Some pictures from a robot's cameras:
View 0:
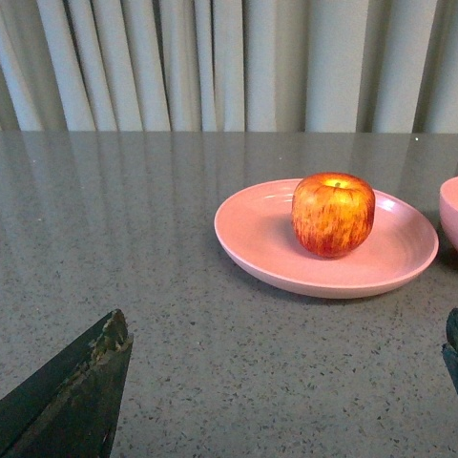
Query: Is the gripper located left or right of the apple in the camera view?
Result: left
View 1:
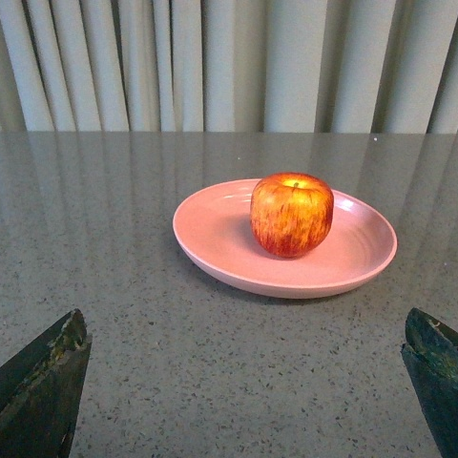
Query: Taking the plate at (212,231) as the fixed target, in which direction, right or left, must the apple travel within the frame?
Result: left
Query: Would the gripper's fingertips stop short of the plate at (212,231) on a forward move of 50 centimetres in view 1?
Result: No
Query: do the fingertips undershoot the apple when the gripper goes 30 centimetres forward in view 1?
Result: No
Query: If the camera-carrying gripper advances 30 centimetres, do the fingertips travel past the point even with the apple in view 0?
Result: Yes
